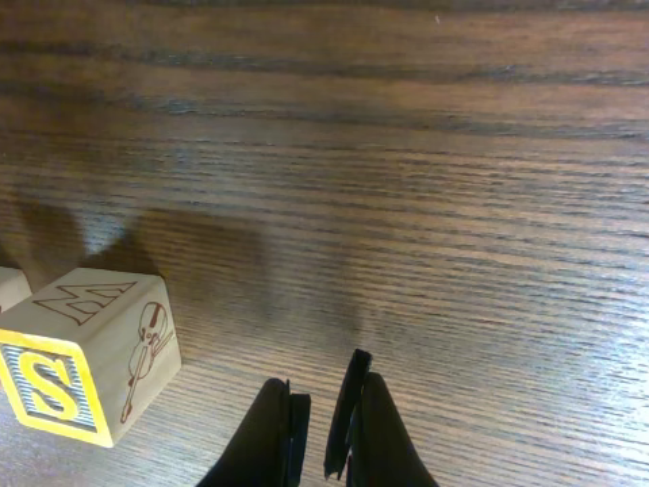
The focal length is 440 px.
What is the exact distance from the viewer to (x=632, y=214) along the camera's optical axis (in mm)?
81

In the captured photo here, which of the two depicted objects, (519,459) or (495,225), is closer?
(495,225)

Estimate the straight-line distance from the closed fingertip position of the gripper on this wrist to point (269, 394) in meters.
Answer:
0.017

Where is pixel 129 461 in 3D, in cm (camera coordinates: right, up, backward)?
(-7.1, -7.9, -15.3)

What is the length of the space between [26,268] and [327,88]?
0.108 m

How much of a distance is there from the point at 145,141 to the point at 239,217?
1.12 inches

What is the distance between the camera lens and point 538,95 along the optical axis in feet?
0.251

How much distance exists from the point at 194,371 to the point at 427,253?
7.6cm

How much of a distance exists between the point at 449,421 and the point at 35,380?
98 mm

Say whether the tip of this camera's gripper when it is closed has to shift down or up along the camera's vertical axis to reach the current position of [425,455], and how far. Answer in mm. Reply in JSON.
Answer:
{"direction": "down", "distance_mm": 20}

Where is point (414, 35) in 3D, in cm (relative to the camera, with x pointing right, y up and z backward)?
(1.6, 3.6, -7.8)

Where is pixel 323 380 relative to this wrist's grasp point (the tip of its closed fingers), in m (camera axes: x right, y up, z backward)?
(0.006, -0.001, -0.019)

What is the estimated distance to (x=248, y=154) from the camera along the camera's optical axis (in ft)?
0.309

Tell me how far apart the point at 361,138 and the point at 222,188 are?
0.034 meters

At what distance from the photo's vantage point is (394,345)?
104 millimetres

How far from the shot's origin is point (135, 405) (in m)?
0.105

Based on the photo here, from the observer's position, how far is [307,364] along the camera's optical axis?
4.44 inches

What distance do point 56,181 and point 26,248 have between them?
0.091ft

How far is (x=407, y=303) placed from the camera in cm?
9.9

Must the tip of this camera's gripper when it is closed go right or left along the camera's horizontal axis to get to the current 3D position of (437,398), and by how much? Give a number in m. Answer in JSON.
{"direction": "right", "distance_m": 0.033}

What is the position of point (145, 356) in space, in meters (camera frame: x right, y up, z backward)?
(-0.045, -0.028, -0.106)

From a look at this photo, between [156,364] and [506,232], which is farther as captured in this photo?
[156,364]

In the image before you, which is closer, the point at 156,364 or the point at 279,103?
the point at 279,103

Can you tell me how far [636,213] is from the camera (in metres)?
0.080

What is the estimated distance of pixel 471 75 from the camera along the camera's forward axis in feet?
0.256
